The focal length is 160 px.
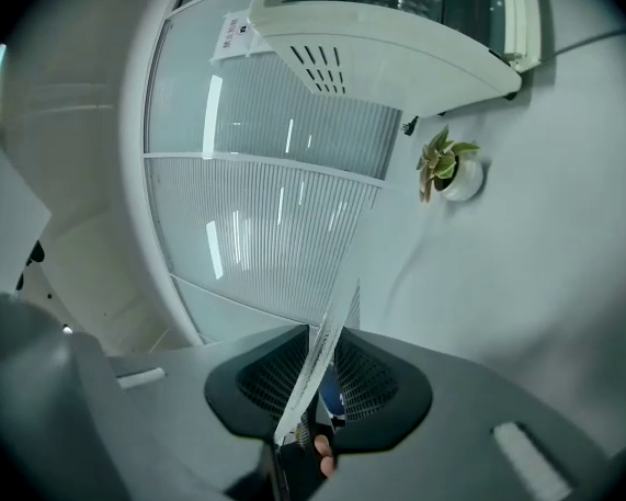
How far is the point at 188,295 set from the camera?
146.9 centimetres

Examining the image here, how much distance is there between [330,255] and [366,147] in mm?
552

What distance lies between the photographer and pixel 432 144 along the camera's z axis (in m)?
0.143

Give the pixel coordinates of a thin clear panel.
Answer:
[333,336]

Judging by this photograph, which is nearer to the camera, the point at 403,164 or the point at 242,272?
the point at 403,164

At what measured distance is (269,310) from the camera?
123.9cm

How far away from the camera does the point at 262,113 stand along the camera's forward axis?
0.599 metres

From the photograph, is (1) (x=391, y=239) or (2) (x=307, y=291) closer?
(1) (x=391, y=239)

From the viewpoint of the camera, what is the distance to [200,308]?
1.532 meters

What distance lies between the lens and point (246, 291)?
3.876 ft

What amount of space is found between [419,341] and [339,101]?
80.0 centimetres

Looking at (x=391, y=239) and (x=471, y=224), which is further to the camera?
(x=391, y=239)

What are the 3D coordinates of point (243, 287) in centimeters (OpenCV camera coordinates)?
(-51.0, 27.5, 116.8)

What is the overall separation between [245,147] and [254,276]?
777 millimetres

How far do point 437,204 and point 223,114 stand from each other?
966 mm

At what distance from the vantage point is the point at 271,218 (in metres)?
0.846

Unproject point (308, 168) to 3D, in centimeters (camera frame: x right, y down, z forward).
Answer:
(-2.2, -35.7, 67.5)

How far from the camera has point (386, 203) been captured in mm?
511
